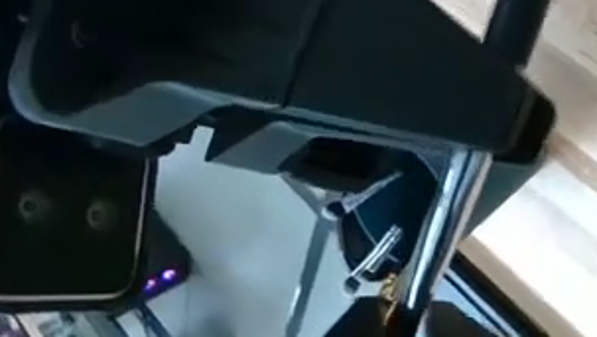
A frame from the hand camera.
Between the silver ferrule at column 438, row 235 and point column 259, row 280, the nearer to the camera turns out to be the silver ferrule at column 438, row 235.
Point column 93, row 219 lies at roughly 0.5 ft from the camera.
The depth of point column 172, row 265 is 11.1 ft.
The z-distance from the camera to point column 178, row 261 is 11.2 ft.
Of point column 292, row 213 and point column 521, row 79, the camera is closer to point column 521, row 79.
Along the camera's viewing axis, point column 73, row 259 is 0.5 ft out.
